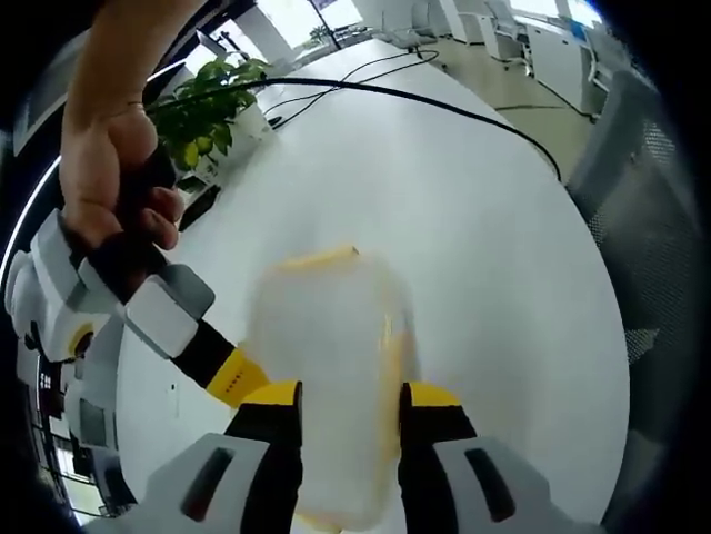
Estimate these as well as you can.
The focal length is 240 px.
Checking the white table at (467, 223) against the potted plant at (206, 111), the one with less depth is the white table.
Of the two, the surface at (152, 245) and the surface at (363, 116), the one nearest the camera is the surface at (152, 245).
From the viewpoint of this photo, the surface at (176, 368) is 29.6 centimetres away.
